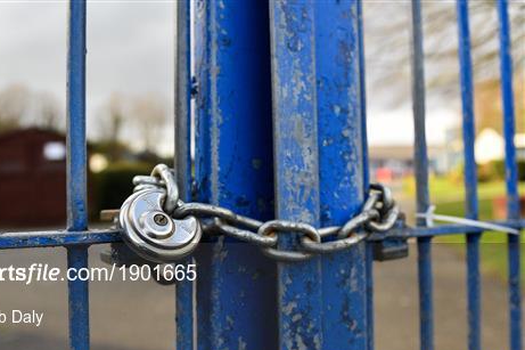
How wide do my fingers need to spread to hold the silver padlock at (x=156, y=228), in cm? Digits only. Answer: 7.0
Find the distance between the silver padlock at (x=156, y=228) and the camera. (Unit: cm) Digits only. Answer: 68.1
